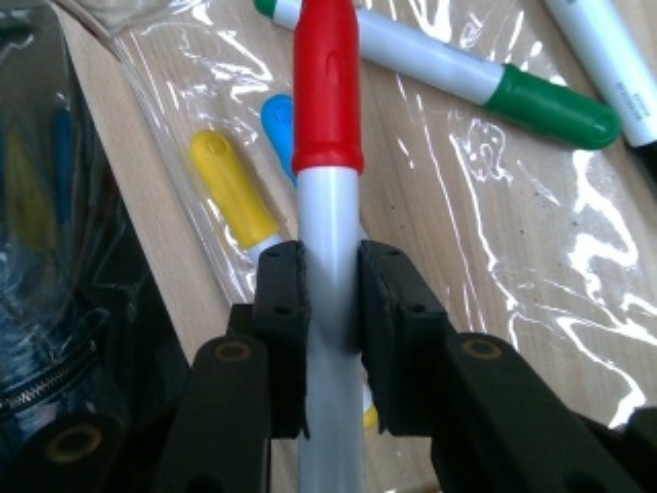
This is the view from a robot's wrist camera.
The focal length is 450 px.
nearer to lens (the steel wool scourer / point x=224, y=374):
not in this picture
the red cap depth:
0.107 m
